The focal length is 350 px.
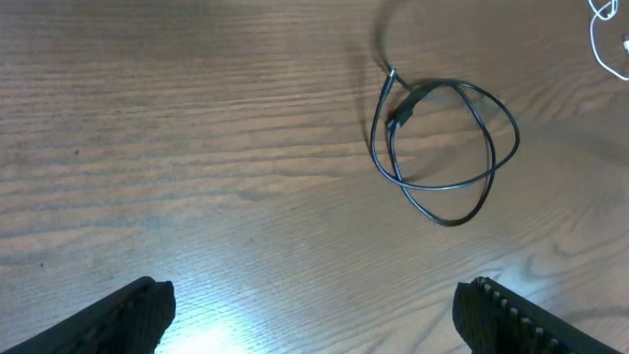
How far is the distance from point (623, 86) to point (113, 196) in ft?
2.737

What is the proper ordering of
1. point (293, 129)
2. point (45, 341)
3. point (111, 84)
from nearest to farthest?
1. point (45, 341)
2. point (111, 84)
3. point (293, 129)

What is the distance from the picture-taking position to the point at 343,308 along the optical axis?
359 mm

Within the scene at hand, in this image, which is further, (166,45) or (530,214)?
(530,214)

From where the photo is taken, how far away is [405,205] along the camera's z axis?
398 mm

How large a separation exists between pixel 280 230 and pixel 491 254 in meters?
0.303

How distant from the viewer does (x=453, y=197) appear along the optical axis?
0.433m

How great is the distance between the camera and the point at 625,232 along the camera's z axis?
62.2 centimetres

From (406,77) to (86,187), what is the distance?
13.29 inches

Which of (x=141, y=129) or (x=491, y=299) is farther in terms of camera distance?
(x=141, y=129)

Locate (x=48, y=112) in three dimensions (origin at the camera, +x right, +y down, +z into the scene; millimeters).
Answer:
(-194, -47, 252)

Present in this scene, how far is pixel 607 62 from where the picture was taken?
61.1 cm

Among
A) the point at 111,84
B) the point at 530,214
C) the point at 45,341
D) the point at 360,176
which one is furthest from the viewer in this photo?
the point at 530,214

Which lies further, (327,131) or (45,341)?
(327,131)

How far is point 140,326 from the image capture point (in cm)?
8.5

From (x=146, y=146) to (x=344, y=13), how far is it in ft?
0.793

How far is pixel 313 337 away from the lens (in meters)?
0.343

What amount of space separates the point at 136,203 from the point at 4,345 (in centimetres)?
12.4

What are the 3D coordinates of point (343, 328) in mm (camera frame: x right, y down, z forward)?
(30, 156, 358)

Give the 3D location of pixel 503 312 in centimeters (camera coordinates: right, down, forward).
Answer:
(4.2, 3.0, 7.8)

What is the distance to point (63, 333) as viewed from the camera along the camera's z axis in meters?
0.063

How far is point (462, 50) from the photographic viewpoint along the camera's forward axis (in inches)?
17.62
